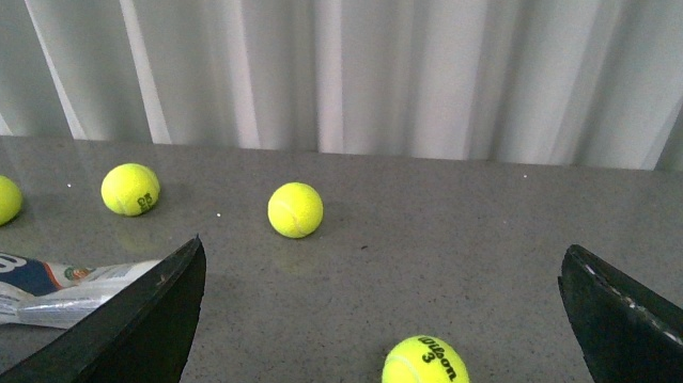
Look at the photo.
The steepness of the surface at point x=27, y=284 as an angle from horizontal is 26 degrees.
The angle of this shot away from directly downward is 57 degrees.
